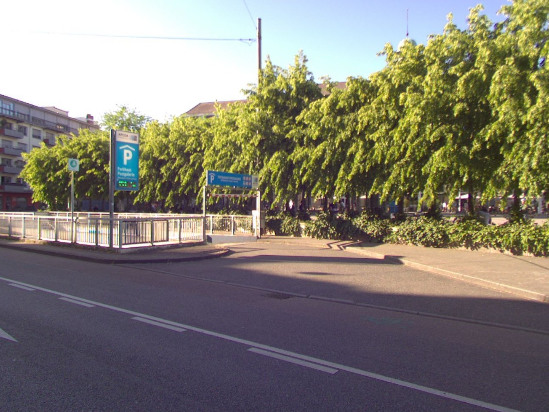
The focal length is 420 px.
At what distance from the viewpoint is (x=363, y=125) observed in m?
16.8

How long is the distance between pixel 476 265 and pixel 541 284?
2446mm

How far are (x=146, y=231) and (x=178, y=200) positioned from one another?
14270 millimetres

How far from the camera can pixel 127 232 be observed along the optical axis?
13.0 metres

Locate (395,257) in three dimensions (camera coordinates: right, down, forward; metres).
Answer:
(3.37, 1.41, 12.50)

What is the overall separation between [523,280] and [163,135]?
24429 mm

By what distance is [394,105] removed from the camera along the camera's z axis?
15.7 m

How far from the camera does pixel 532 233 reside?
1288 centimetres

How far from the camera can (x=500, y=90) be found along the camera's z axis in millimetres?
12126

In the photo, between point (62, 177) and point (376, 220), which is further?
point (62, 177)

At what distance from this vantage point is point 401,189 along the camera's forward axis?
15.6 metres

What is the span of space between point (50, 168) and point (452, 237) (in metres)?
31.3

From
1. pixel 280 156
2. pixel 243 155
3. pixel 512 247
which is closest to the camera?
pixel 512 247

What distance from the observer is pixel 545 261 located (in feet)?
38.7

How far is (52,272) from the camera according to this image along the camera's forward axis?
954 centimetres

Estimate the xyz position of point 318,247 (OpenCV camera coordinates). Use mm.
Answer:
(1652, 1561, 16504)

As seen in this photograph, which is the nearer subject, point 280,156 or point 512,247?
point 512,247

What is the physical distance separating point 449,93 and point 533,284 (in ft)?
23.3

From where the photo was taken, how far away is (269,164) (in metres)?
20.2

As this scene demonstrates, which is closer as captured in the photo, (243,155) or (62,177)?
(243,155)

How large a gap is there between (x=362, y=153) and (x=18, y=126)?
217 feet

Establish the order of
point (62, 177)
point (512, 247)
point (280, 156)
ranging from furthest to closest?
point (62, 177), point (280, 156), point (512, 247)

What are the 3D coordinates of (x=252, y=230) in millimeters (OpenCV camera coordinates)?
(-1216, 1289, 22707)
